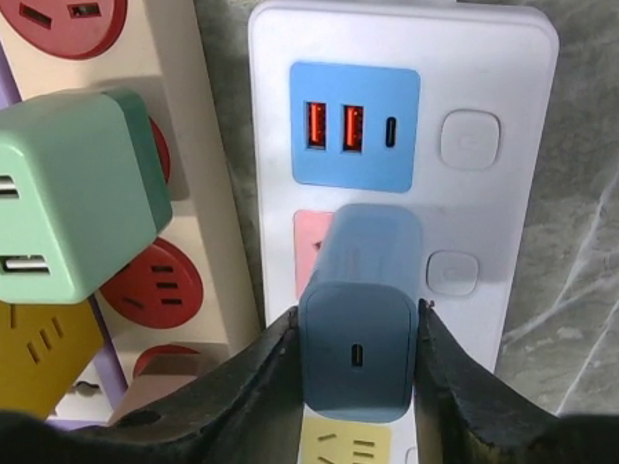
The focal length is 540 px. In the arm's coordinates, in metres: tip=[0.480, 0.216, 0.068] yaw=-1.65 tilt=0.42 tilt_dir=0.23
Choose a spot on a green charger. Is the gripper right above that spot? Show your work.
Green charger: at (44, 193)
Where the gripper would land: (359, 319)
Error right in the picture ≈ -0.058 m
Error up in the picture ≈ 0.046 m
Picture right, in the arm's axes = (cos(yaw), sin(yaw)) = (cos(-1.65), sin(-1.65)) = (-0.079, -0.997)
Picture up, in the arm's axes = (-sin(yaw), cos(yaw)) = (0.997, -0.079)
Move = error right * picture right + error up * picture up = -0.058 * (-0.079, -0.997) + 0.046 * (0.997, -0.079) = (0.050, 0.054) m
Target = tip + move = (0.480, 0.216) + (0.050, 0.054) = (0.530, 0.270) m
Length of the move = sqrt(0.050^2 + 0.054^2) = 0.074 m
Lined up (within 0.02 m)? 0.074 >= 0.02, so no
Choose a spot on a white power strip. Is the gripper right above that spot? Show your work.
White power strip: at (506, 200)
Where the gripper would land: (359, 319)
Error right in the picture ≈ 0.038 m
Error up in the picture ≈ 0.029 m
Picture right, in the arm's axes = (cos(yaw), sin(yaw)) = (cos(-1.65), sin(-1.65)) = (-0.079, -0.997)
Picture up, in the arm's axes = (-sin(yaw), cos(yaw)) = (0.997, -0.079)
Move = error right * picture right + error up * picture up = 0.038 * (-0.079, -0.997) + 0.029 * (0.997, -0.079) = (0.026, -0.040) m
Target = tip + move = (0.480, 0.216) + (0.026, -0.040) = (0.506, 0.176) m
Length of the move = sqrt(0.026^2 + (-0.040)^2) = 0.048 m
Lined up (within 0.02 m)? 0.048 >= 0.02, so no
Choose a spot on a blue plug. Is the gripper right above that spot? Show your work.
Blue plug: at (361, 285)
Where the gripper would land: (359, 319)
Error right in the picture ≈ 0.005 m
Error up in the picture ≈ 0.023 m
Picture right, in the arm's axes = (cos(yaw), sin(yaw)) = (cos(-1.65), sin(-1.65)) = (-0.079, -0.997)
Picture up, in the arm's axes = (-sin(yaw), cos(yaw)) = (0.997, -0.079)
Move = error right * picture right + error up * picture up = 0.005 * (-0.079, -0.997) + 0.023 * (0.997, -0.079) = (0.023, -0.007) m
Target = tip + move = (0.480, 0.216) + (0.023, -0.007) = (0.503, 0.209) m
Length of the move = sqrt(0.023^2 + (-0.007)^2) = 0.024 m
Lined up (within 0.02 m)? 0.024 >= 0.02, so no
